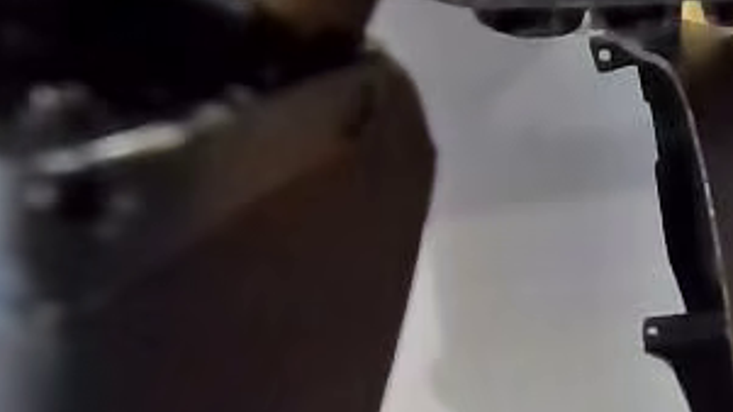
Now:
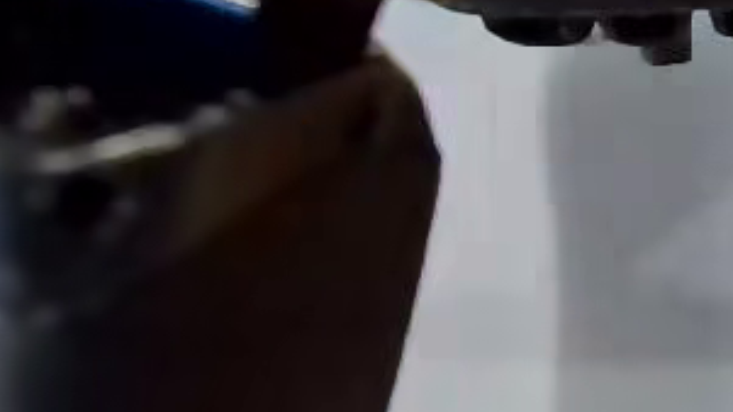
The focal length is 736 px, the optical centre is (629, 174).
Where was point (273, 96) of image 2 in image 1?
on the gripper
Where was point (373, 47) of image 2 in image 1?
on the gripper
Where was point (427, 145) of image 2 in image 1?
on the gripper
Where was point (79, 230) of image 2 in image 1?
on the gripper
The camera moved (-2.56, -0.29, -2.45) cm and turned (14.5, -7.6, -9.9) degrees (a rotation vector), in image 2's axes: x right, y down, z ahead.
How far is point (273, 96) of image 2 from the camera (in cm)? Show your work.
Match in image 1: it moves with the camera, so can't triangulate
Depth by eye ≈ 5.2 cm
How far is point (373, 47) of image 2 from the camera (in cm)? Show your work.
Match in image 1: it moves with the camera, so can't triangulate
Depth by eye ≈ 6.2 cm
